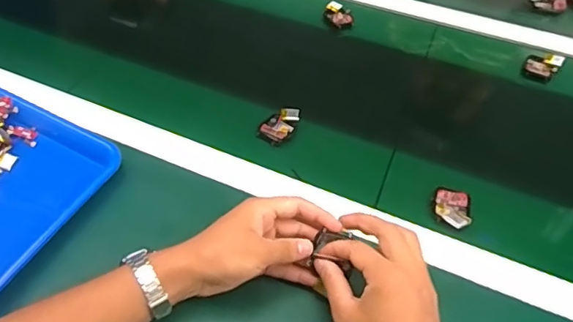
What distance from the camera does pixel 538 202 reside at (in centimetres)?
121.5

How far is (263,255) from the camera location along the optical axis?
427 millimetres

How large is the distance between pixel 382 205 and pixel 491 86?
0.73 m

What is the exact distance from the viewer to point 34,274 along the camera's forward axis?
472 millimetres

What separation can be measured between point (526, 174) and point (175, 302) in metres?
1.02

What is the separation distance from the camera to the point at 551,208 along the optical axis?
121.3 centimetres

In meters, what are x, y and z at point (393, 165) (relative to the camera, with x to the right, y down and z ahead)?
(0.117, 0.004, 0.608)

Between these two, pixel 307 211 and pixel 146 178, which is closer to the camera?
pixel 307 211

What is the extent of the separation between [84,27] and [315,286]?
81.42 inches

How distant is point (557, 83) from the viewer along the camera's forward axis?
0.75 metres

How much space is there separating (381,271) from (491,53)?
0.66m

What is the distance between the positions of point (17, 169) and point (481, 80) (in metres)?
0.98

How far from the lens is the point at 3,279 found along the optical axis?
0.43m

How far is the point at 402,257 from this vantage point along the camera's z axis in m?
0.42

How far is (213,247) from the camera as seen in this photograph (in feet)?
1.41

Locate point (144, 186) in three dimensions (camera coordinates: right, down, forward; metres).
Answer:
(-0.157, 0.029, 0.546)

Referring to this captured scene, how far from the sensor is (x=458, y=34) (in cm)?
94.1

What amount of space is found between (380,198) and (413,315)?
0.20m

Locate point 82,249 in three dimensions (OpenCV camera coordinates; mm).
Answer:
(-211, 91, 504)
